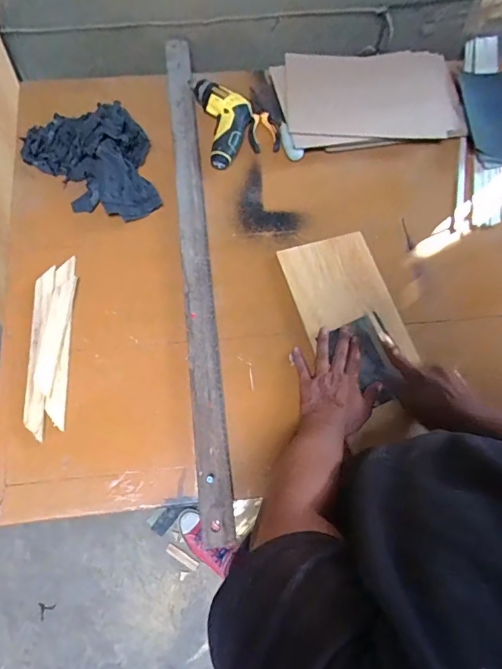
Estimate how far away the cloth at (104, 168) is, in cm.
76.6
